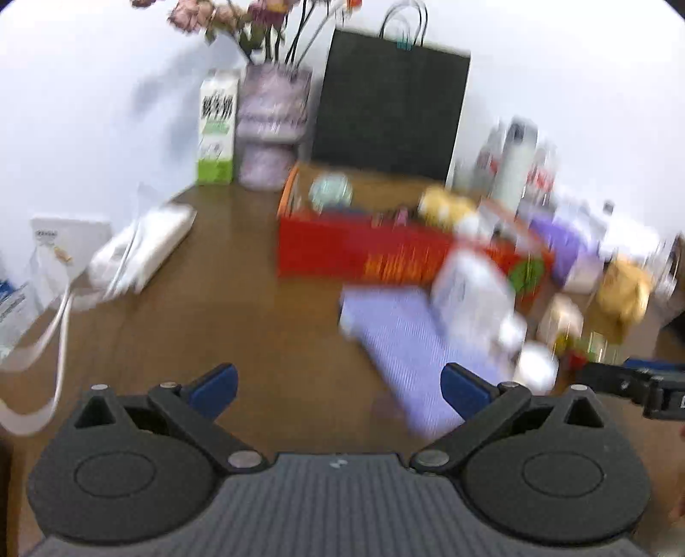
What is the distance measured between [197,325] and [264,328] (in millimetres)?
56

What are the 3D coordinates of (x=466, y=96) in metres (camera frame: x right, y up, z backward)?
(0.264, 0.400, -0.548)

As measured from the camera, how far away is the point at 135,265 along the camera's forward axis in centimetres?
25.4

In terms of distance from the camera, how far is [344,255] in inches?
11.95

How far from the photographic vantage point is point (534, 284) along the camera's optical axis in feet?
1.118

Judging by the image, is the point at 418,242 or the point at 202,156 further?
the point at 202,156

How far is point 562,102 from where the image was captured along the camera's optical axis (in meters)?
0.519

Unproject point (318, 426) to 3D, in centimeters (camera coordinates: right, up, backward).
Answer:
(-1.4, -8.6, -18.5)

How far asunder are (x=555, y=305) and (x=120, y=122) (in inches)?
36.35

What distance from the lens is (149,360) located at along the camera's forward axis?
0.203 meters

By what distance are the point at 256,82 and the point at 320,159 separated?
0.185 meters

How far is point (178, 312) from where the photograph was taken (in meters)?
0.252

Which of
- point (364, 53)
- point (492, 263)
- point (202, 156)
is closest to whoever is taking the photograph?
point (492, 263)

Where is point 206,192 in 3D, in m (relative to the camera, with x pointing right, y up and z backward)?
(-0.240, 0.169, -0.523)

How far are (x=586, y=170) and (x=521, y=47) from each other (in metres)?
0.353

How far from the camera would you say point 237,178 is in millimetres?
594

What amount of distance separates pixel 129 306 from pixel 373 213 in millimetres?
374

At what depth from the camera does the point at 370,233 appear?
0.291 metres

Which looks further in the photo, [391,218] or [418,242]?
[391,218]

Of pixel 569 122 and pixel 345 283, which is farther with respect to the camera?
pixel 569 122

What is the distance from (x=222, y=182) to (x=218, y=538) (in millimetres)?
627

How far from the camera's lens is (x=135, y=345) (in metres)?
0.211

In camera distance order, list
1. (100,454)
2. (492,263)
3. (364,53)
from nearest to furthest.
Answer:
(100,454), (492,263), (364,53)
